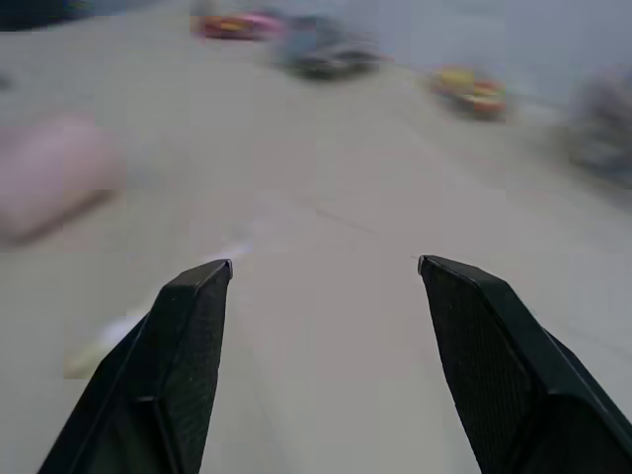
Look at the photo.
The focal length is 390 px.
- the surface at x=517, y=335 / the surface at x=167, y=296 distance: 61 mm.
- true distance the surface at x=475, y=376 to the surface at x=95, y=29: 1005 mm.
- the surface at x=195, y=310 range from camera: 70 mm.
